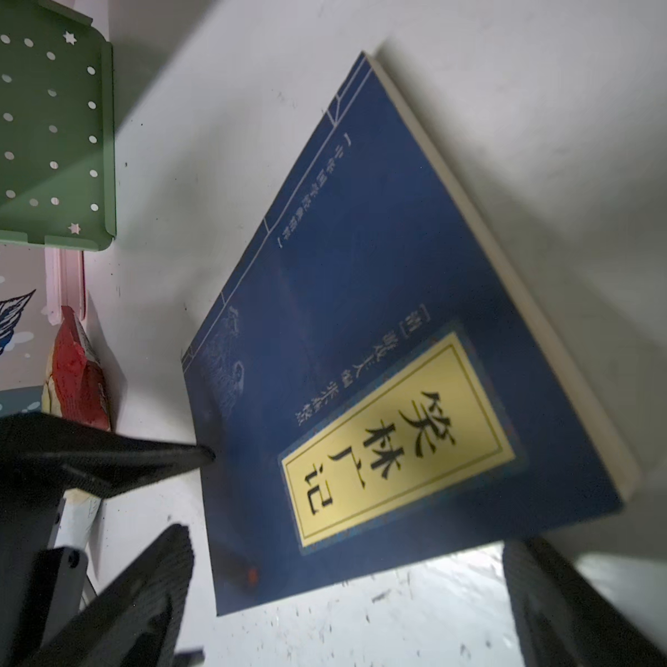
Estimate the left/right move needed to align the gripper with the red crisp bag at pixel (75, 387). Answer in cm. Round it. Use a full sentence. Lining my fingers up with the red crisp bag at pixel (75, 387) takes a sideways move of 27 centimetres left.
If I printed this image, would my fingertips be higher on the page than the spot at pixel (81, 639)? Yep.
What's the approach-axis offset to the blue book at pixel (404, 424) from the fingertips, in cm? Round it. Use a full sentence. The along-axis distance from the fingertips to the blue book at pixel (404, 424) works out to 2 centimetres.
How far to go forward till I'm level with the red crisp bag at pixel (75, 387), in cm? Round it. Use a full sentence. The approach-axis offset between the TCP and the red crisp bag at pixel (75, 387) is 24 centimetres.
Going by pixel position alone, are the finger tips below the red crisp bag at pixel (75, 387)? Yep.
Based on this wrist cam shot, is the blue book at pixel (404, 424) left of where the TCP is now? Nope
